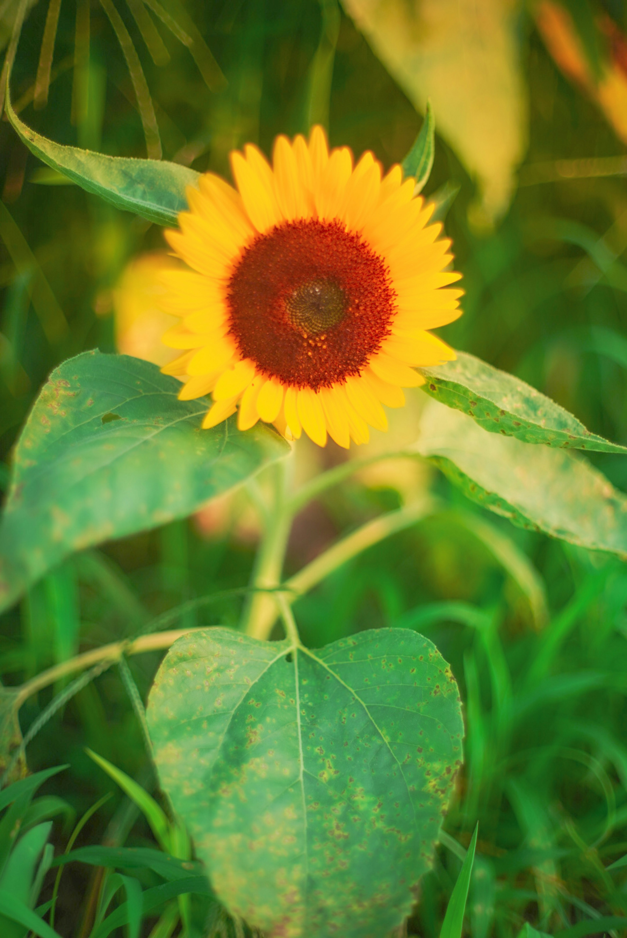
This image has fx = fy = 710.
### depth of the green leaf at (115, 174)
Roughly is fine. Tell me briefly.
The camera is 27 centimetres from the green leaf at (115, 174).

### the depth at the dark red disc florets? Roughly is fine. Tell me briefly.
30 centimetres or so.

### Give the 3D distance separating the dark red disc florets at (310, 303) and the sunflower stem at (270, 557). Roughly is fine. Tell me briefly.
Around 13 centimetres.

### How much more distant from the viewpoint is the sunflower stem at (270, 557) than pixel (323, 406)? Roughly is fine. Tell me briefly.
Around 7 centimetres deeper.

### From the viewpoint of this shot, is the pointed narrow leaf at (139, 799) under 20 centimetres away? Yes or no?
no

### Assess if the sunflower is at a larger distance from the camera than pixel (626, 713). Yes or no?
no

### What's the camera's distance to pixel (243, 214)? Roughly is fine. Tell me briefly.
It's roughly 28 centimetres from the lens.

